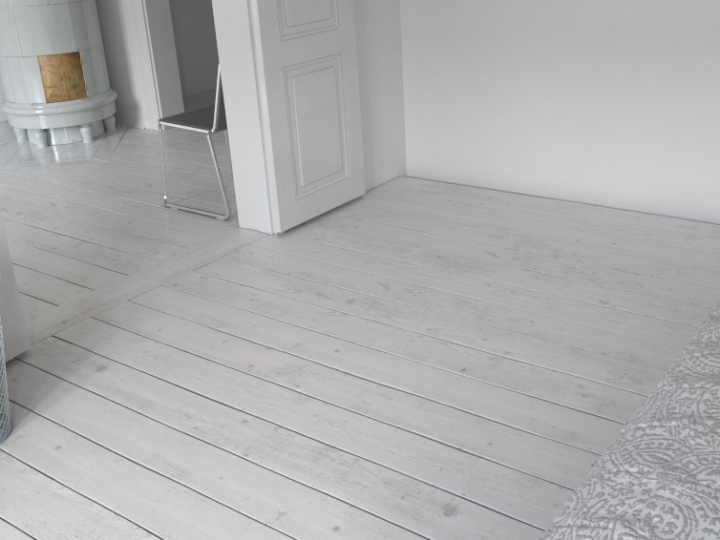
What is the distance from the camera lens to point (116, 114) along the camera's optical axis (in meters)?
6.43

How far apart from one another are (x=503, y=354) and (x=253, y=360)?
2.77ft

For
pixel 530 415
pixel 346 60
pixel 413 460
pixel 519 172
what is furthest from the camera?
pixel 519 172

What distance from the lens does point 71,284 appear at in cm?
361

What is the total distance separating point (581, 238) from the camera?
3730mm

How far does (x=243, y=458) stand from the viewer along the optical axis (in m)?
2.38

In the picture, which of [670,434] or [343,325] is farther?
[343,325]

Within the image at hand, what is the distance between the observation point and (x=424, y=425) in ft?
8.10

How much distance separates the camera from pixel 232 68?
3797 mm

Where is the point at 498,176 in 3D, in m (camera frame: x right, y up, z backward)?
(0.74, 0.50, -4.47)

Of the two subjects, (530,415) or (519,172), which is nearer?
(530,415)

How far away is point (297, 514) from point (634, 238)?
2197mm

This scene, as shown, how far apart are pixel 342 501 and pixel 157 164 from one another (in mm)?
3595

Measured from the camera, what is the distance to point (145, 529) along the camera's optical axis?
213 centimetres

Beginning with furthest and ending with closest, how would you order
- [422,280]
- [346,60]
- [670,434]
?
[346,60]
[422,280]
[670,434]

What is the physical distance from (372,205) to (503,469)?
7.44ft

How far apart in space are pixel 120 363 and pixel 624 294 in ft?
6.09

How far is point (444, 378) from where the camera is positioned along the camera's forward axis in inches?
107

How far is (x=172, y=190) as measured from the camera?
4782mm

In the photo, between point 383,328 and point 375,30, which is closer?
point 383,328

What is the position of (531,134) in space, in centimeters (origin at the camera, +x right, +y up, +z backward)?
(87, 69, -427)

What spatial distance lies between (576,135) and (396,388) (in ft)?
6.62

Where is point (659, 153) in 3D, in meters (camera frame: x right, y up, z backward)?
(1.39, 0.54, -3.90)
